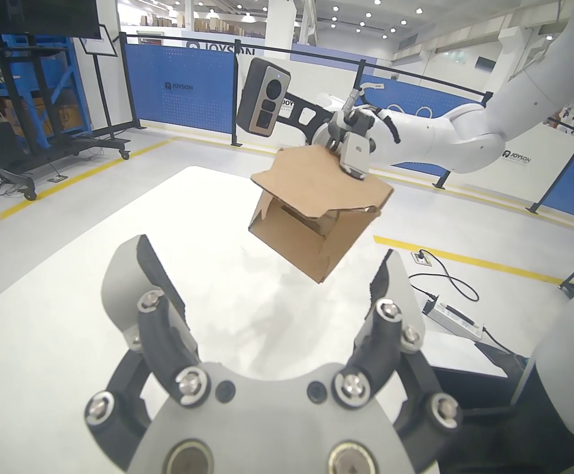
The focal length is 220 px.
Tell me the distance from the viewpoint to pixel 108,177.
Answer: 1827 mm
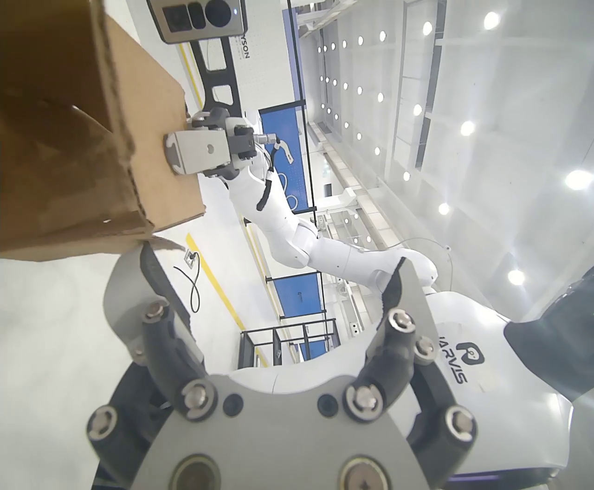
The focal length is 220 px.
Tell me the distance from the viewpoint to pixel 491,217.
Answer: 3617 mm
